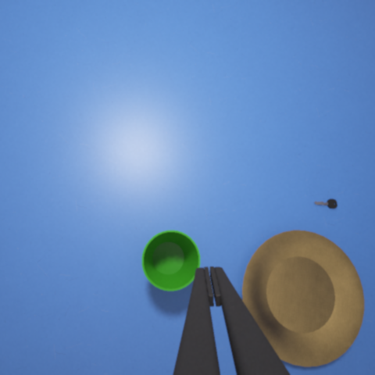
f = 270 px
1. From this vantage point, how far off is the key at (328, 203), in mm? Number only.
552
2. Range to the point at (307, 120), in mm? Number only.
595
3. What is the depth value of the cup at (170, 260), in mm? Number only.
486
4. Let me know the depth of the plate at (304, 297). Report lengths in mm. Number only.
502
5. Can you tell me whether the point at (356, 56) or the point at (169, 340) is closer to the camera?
point at (169, 340)
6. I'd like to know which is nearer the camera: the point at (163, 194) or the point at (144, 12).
point at (163, 194)
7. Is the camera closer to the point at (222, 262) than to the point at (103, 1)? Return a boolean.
true
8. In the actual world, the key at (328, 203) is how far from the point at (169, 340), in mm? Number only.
404
